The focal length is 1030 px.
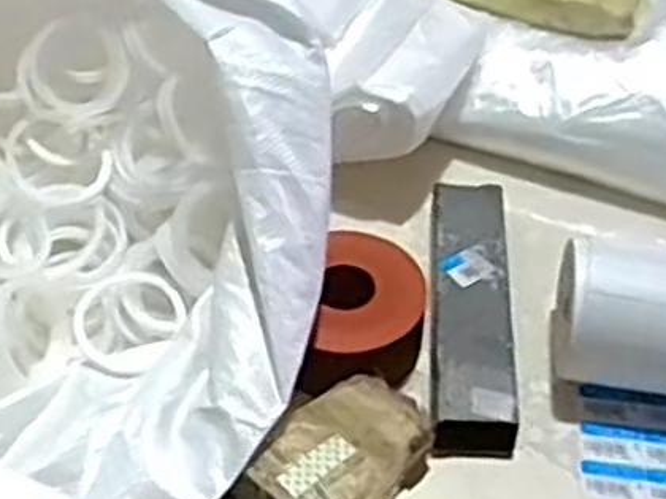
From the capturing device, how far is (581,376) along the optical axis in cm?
60.4

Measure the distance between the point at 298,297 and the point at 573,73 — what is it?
303 mm

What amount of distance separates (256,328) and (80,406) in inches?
4.27

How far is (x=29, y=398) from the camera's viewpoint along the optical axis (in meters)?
0.574

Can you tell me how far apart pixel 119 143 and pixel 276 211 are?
146 millimetres

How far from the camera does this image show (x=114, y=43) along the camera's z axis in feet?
2.058

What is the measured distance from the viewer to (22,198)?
0.628m

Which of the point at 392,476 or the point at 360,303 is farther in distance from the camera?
the point at 360,303

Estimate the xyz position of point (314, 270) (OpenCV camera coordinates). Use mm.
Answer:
(-10, 11, 563)

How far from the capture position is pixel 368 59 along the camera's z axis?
0.712 m

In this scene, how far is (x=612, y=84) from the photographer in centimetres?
71.8

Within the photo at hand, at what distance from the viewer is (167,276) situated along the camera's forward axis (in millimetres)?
609

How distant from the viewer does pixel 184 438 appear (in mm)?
537

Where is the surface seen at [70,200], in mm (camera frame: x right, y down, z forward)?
(-161, -30, 636)

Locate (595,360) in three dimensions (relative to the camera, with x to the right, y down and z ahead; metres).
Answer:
(0.151, 0.064, 0.595)

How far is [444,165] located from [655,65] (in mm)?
164

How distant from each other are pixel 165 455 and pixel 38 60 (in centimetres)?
26.5

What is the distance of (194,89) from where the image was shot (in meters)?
0.631

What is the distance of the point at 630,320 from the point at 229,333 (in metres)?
0.222

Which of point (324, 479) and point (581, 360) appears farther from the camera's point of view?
point (581, 360)
